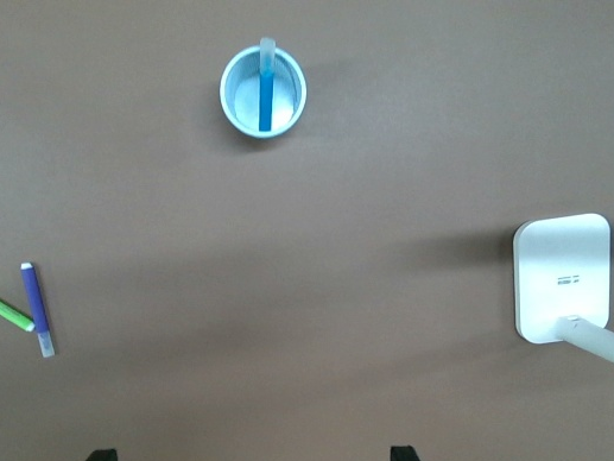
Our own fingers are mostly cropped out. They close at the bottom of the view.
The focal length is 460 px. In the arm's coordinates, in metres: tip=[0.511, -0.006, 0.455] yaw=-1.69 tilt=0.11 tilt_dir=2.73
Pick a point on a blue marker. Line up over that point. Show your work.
Blue marker: pixel (267, 44)
Going straight down, the gripper lands at: (284, 256)
Offset right in the picture ≈ -0.012 m
Offset up in the picture ≈ 0.234 m
Picture right, in the arm's axes = (cos(yaw), sin(yaw)) = (cos(-1.69), sin(-1.69)) = (-0.119, -0.993)
Picture up, in the arm's axes = (-sin(yaw), cos(yaw)) = (0.993, -0.119)
Move = offset right × picture right + offset up × picture up = -0.012 × (-0.119, -0.993) + 0.234 × (0.993, -0.119) = (0.234, -0.016) m
New position = tip + move = (0.511, -0.006) + (0.234, -0.016) = (0.745, -0.022) m
Distance to move = √(0.234² + (-0.016)²) = 0.235 m
Lined up to begin with (within 0.02 m)? 0.235 ≥ 0.02, so no
